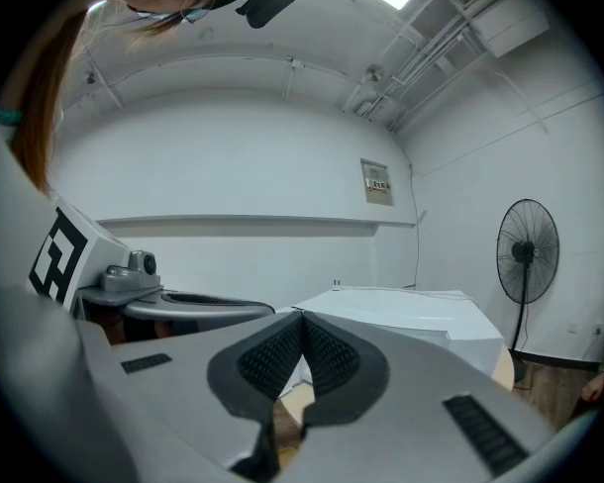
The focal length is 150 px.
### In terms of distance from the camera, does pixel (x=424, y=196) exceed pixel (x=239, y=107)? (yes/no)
Yes.

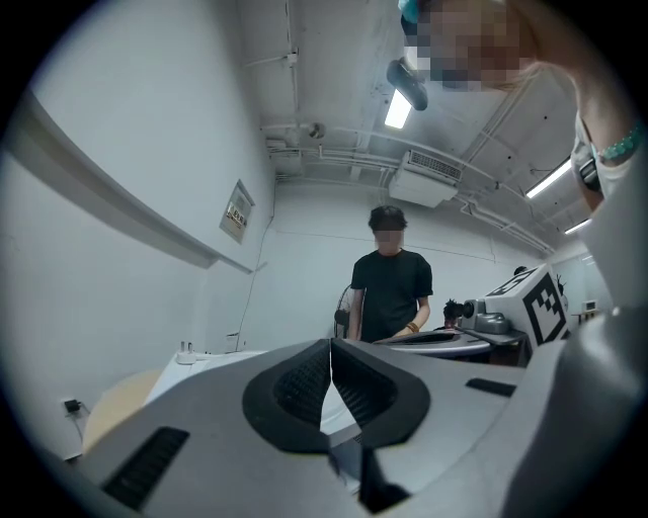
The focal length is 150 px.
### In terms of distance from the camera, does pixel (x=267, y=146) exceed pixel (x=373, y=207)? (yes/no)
No.

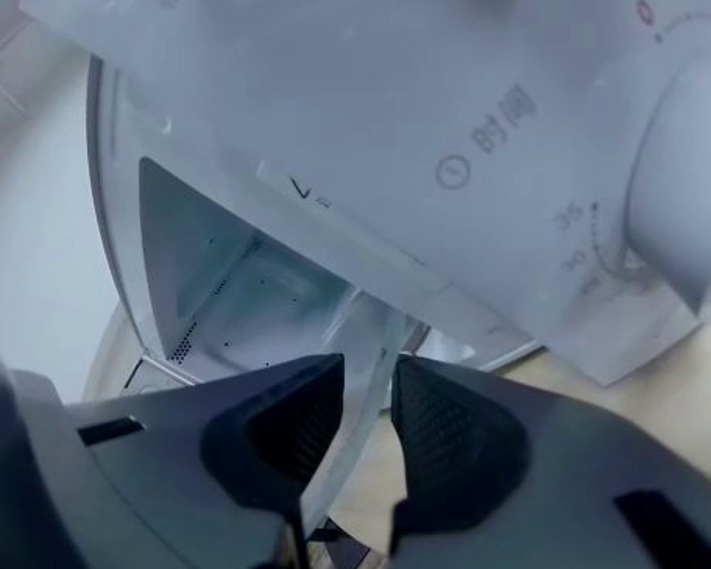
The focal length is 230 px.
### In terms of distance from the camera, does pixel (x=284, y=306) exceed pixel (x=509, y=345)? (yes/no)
Yes.

